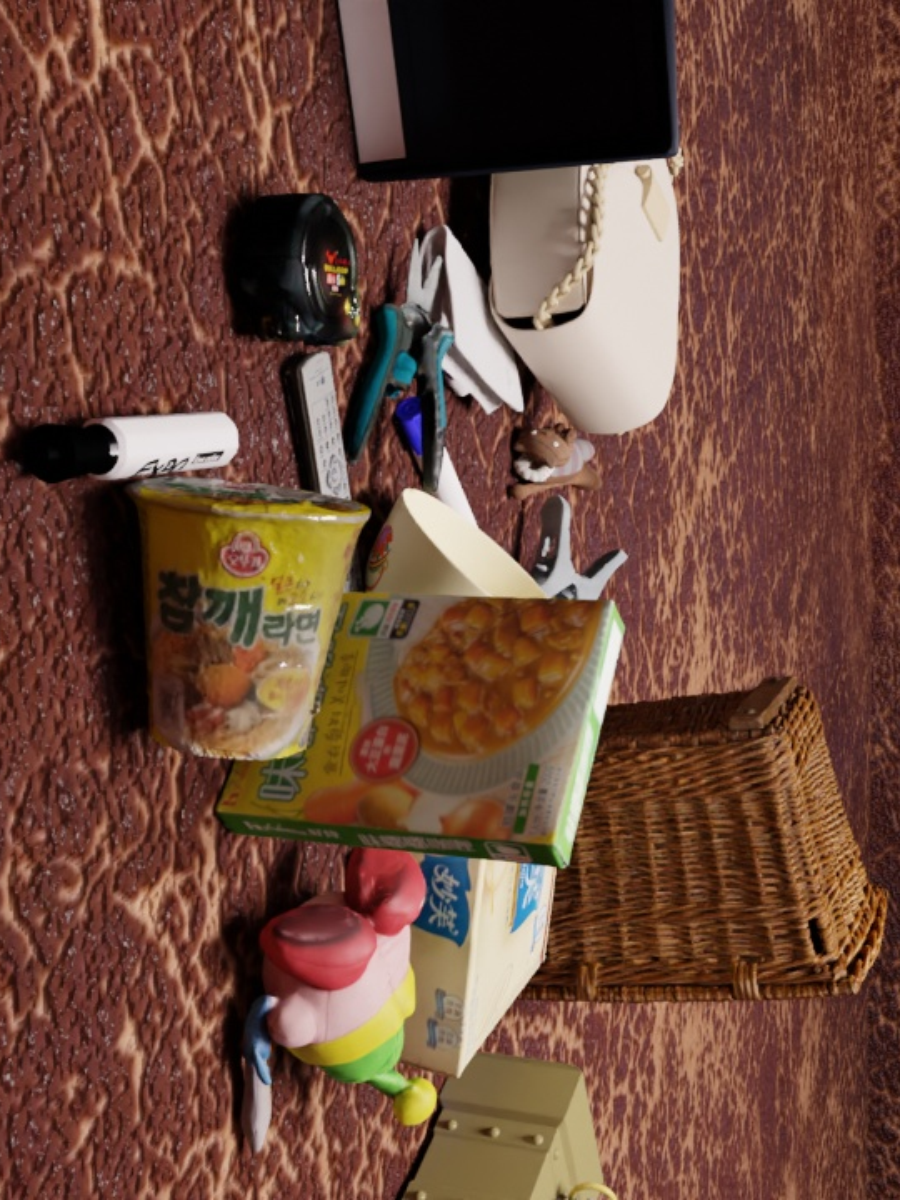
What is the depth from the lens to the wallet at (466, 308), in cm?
93.8
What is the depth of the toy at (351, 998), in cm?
75.2
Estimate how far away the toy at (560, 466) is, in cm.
107.9
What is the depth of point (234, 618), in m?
0.593
